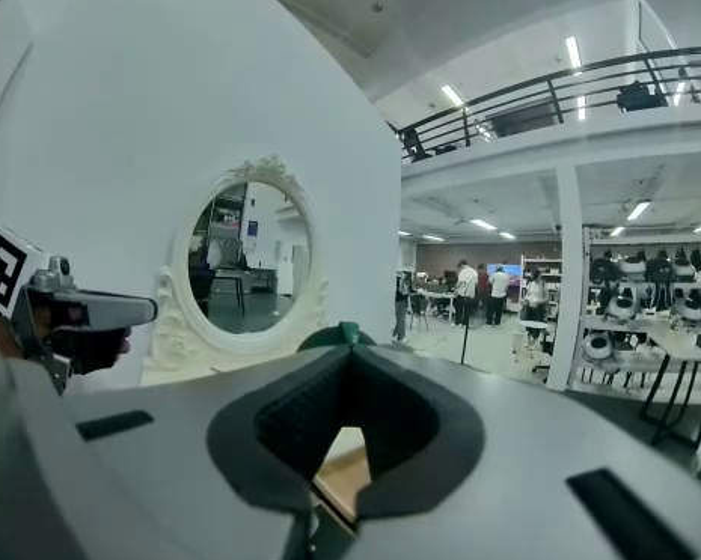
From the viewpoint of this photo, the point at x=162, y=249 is fifty-seven centimetres away.
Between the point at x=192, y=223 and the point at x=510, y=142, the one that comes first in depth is the point at x=192, y=223.
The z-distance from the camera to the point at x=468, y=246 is five hundred thirty-eight centimetres.
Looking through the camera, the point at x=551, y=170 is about one hundred eighty centimetres away.
